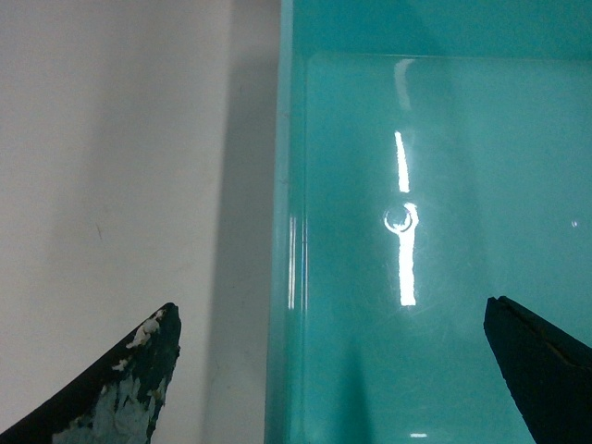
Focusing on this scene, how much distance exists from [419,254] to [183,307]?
121 mm

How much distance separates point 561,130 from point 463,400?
0.163 metres

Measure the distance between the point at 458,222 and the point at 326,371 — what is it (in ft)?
0.333

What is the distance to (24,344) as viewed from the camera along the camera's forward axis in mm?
176

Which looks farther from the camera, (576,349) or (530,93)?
(530,93)

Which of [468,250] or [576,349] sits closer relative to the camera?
[576,349]

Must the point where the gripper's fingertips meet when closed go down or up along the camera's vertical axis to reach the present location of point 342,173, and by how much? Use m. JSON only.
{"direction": "up", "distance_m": 0.052}

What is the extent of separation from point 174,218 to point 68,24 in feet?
0.520

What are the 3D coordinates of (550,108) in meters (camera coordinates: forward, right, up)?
(0.220, 0.147, 0.072)

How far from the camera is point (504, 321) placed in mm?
95

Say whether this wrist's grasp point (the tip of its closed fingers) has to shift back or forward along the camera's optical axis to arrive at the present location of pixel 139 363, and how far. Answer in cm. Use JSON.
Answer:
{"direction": "back", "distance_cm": 2.3}

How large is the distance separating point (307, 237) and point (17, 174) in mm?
165

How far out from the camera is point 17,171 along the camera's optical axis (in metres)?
0.206

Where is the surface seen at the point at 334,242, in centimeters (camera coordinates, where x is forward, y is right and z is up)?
(18.9, 1.5, -0.7)

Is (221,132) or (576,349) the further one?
(221,132)

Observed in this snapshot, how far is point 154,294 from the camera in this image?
185 mm

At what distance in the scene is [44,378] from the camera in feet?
0.562

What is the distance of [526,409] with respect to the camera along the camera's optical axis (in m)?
0.087

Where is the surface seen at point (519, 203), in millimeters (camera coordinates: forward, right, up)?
(198, 115, 13)

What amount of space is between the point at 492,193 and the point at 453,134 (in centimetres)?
3.9

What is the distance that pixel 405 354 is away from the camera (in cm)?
17.4

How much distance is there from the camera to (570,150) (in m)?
0.211

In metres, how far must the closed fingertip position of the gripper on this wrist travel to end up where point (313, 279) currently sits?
0.082

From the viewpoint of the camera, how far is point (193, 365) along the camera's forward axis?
175 mm

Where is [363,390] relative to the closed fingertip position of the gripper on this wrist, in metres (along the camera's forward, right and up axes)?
(0.069, 0.018, -0.052)
